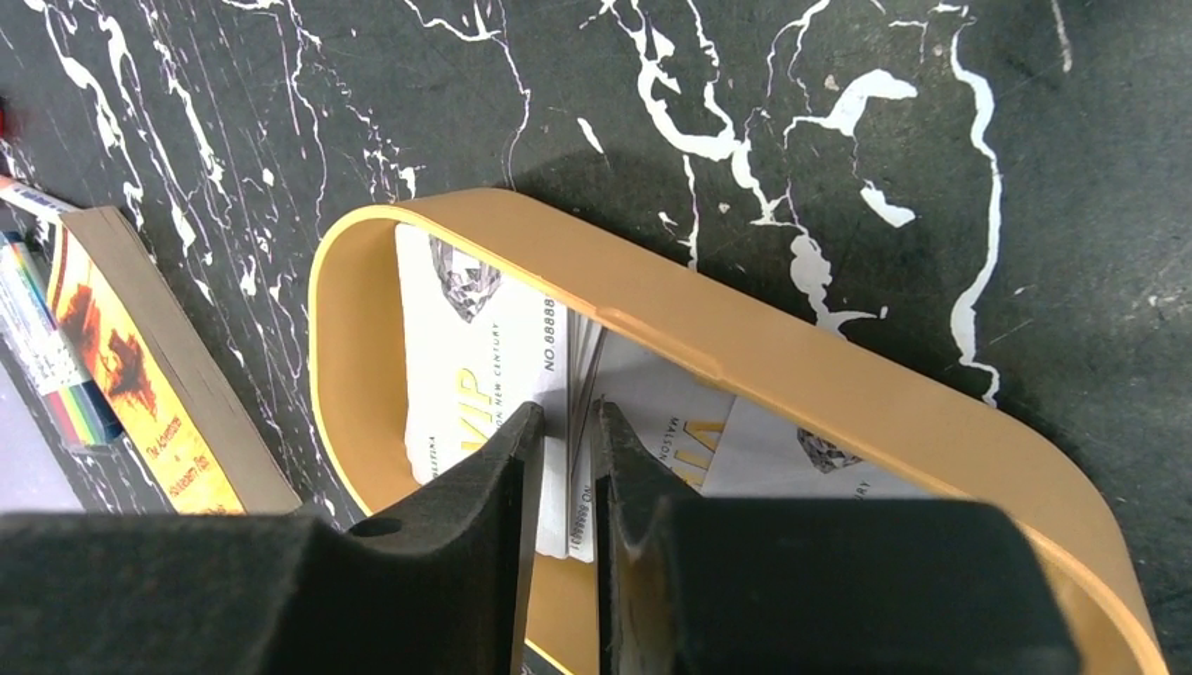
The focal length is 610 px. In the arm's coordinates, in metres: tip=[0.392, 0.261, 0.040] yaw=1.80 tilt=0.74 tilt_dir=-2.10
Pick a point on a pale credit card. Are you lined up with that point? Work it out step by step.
Pale credit card: pixel (485, 326)
Going straight down, the gripper lands at: (564, 415)
Error right in the picture ≈ -0.020 m
Error up in the picture ≈ 0.020 m
Picture right, in the arm's axes = (cos(yaw), sin(yaw)) = (cos(1.80), sin(1.80)) = (-0.227, 0.974)
Picture up, in the arm's axes = (-sin(yaw), cos(yaw)) = (-0.974, -0.227)
Move = error right × picture right + error up × picture up = -0.020 × (-0.227, 0.974) + 0.020 × (-0.974, -0.227) = (-0.015, -0.024) m
Goal = tip + move = (0.392, 0.261) + (-0.015, -0.024) = (0.377, 0.237) m
Length of the move = √((-0.015)² + (-0.024)²) = 0.028 m
Lined up (within 0.02 m)? 0.028 ≥ 0.02, so no
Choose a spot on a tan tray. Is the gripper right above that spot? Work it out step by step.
Tan tray: pixel (917, 428)
Going straight down, the gripper lands at: (564, 415)
Error right in the picture ≈ 0.075 m
Error up in the picture ≈ 0.021 m (measured parallel to the ground, though from here the point appears below the landing spot)
Picture right, in the arm's axes = (cos(yaw), sin(yaw)) = (cos(1.80), sin(1.80)) = (-0.227, 0.974)
Picture up, in the arm's axes = (-sin(yaw), cos(yaw)) = (-0.974, -0.227)
Move = error right × picture right + error up × picture up = 0.075 × (-0.227, 0.974) + 0.021 × (-0.974, -0.227) = (-0.037, 0.068) m
Goal = tip + move = (0.392, 0.261) + (-0.037, 0.068) = (0.355, 0.329) m
Length of the move = √((-0.037)² + 0.068²) = 0.077 m
Lined up (within 0.02 m)? 0.077 ≥ 0.02, so no
